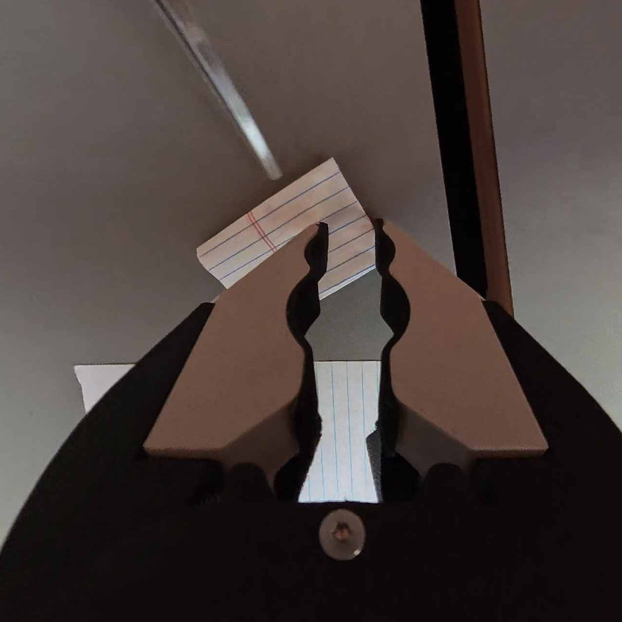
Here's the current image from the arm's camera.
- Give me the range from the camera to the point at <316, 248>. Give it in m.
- about 0.121m
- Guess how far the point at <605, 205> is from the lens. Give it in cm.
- about 13.4cm
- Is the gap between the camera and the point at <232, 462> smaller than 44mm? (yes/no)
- no
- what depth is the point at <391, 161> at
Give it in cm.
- about 14.2cm
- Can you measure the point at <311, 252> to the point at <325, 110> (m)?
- about 0.063m
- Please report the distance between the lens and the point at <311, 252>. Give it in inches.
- about 4.6in
